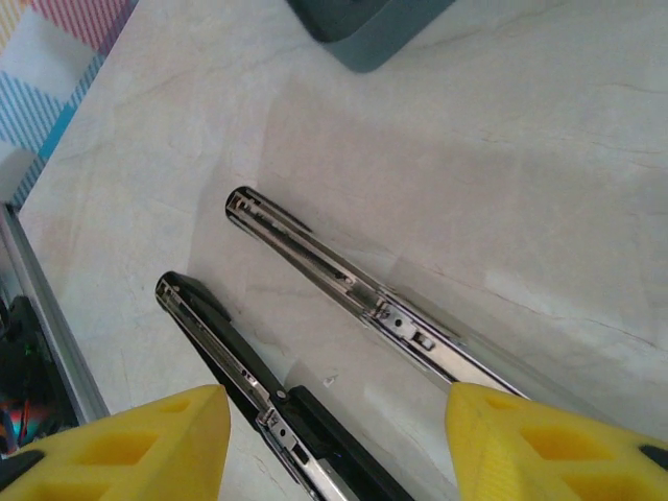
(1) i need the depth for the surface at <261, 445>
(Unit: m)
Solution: 0.259 m
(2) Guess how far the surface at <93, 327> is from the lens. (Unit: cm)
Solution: 39.0 cm
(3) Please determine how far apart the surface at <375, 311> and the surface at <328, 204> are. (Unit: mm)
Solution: 94 mm
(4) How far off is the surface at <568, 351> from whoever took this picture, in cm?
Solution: 18.6 cm
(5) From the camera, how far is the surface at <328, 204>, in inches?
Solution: 11.0 in
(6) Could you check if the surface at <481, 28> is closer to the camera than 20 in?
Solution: Yep
